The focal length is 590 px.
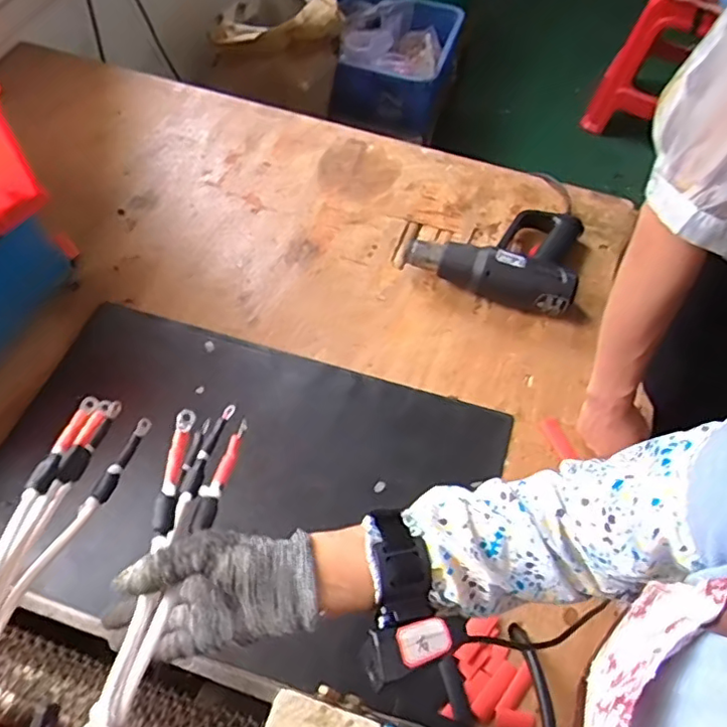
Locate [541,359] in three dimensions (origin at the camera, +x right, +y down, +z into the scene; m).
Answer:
(0.238, -0.005, 0.792)

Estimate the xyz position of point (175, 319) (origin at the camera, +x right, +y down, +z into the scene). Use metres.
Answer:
(-0.261, -0.061, 0.821)

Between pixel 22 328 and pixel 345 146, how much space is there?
59.0 centimetres

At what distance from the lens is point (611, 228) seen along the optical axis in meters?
0.94

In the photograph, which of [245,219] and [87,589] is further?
[245,219]

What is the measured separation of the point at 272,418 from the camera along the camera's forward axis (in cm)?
73.7

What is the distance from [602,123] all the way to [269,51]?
61.55 inches

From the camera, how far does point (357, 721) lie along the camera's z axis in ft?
1.23

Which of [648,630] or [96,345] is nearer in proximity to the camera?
[648,630]

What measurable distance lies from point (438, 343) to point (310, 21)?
45.05 inches

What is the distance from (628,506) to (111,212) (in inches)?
33.45

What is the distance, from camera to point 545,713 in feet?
1.87

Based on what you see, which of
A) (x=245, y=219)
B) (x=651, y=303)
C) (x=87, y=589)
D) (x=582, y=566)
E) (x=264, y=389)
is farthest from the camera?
(x=245, y=219)

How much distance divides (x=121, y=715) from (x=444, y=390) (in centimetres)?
51.5

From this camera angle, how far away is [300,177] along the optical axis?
37.52 inches

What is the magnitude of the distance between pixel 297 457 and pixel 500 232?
0.48 meters

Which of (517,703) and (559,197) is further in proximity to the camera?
(559,197)

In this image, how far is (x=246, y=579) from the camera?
0.37m

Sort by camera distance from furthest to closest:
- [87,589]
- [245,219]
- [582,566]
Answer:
[245,219] > [87,589] > [582,566]

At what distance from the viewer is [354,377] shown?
77.0cm

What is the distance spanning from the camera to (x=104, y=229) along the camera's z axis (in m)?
0.89

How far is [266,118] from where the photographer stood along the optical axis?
3.407ft

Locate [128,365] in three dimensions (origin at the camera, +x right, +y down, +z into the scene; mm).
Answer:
(-306, 2, 770)
